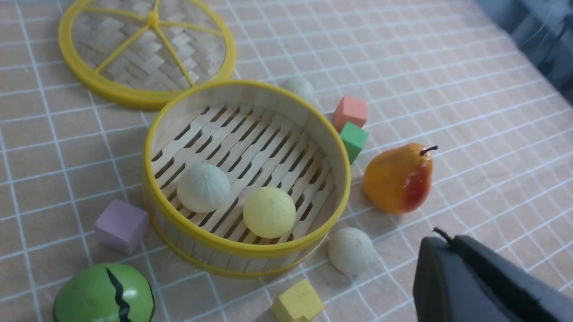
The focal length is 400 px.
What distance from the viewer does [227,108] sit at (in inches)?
19.67

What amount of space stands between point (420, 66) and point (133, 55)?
489mm

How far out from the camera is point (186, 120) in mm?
471

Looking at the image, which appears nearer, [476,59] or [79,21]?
[79,21]

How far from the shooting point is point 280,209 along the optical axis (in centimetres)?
40.0

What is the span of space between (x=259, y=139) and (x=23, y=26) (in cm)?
32.9

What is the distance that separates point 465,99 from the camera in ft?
2.35

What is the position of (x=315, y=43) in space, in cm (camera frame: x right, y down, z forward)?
(4.6, -20.7, 67.9)

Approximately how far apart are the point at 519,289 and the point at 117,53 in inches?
20.09

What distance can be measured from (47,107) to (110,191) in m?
0.13

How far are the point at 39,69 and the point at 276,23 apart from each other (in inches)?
14.20

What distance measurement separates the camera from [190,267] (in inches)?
15.91

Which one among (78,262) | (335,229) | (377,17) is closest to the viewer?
(78,262)

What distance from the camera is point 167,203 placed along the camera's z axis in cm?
36.4

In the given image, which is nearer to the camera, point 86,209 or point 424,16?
point 86,209

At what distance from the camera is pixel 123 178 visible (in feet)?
1.43

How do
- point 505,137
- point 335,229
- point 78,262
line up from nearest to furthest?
point 78,262
point 335,229
point 505,137

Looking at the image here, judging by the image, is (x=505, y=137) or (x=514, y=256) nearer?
(x=514, y=256)

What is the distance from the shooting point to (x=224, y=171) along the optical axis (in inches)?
17.71

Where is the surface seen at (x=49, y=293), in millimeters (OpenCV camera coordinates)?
(-206, 110, 350)

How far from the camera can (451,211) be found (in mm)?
548

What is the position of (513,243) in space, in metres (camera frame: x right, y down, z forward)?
(0.303, 0.104, 0.547)

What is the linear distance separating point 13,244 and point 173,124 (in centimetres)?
19.0
